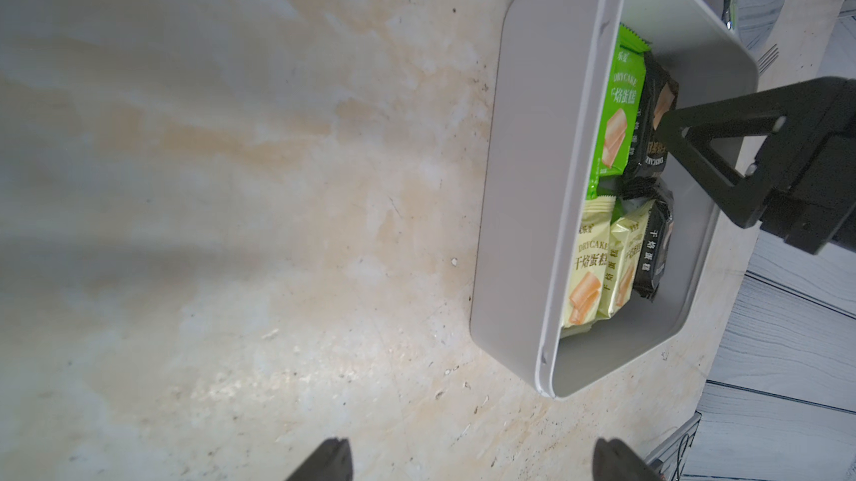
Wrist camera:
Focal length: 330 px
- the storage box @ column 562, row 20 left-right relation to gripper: right
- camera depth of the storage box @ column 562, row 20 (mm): 131
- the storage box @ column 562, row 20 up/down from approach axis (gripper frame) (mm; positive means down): -105
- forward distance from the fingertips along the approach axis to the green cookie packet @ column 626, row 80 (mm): 147
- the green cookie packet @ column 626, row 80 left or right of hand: right
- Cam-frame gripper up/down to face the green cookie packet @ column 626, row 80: up
